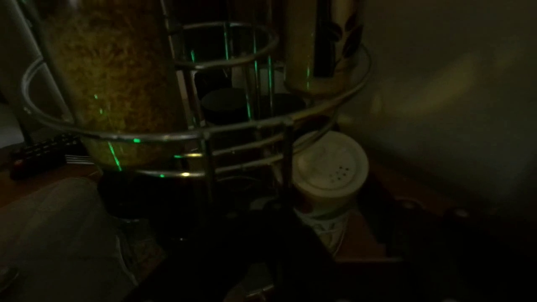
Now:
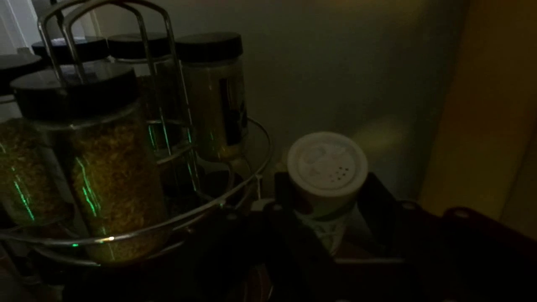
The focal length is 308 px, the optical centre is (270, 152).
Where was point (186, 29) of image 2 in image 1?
out of view
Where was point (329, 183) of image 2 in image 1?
moved
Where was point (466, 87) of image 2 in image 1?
out of view
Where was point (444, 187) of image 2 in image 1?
out of view
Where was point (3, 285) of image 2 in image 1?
[96, 198]
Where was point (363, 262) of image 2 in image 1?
on the gripper
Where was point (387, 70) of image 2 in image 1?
out of view
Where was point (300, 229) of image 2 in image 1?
on the gripper
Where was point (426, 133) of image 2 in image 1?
out of view
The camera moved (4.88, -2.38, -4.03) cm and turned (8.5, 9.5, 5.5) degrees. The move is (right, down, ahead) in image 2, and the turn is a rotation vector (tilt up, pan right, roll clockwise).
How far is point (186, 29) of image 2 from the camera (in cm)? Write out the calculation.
Same point in image 1: out of view, so can't triangulate
Depth by eye ≈ 41.2 cm
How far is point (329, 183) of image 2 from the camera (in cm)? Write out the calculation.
Same point in image 1: it moved, so can't triangulate
Depth by eye ≈ 15.2 cm
